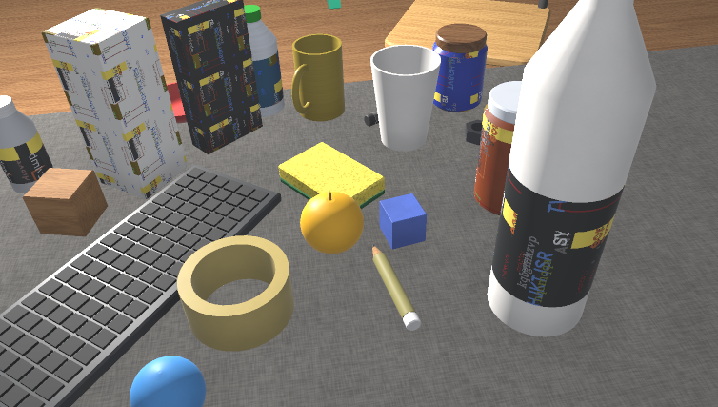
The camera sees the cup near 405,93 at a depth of six hundred ninety millimetres.
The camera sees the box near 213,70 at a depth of seven hundred ten millimetres.
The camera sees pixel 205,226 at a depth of six hundred twenty-five millimetres.
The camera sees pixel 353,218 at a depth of five hundred eighty millimetres.
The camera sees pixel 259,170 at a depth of seven hundred thirty-one millimetres.
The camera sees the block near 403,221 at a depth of five hundred ninety-three millimetres.
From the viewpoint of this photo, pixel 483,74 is eight hundred two millimetres away.
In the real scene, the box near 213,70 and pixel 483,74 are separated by three hundred sixty-one millimetres, point to point.
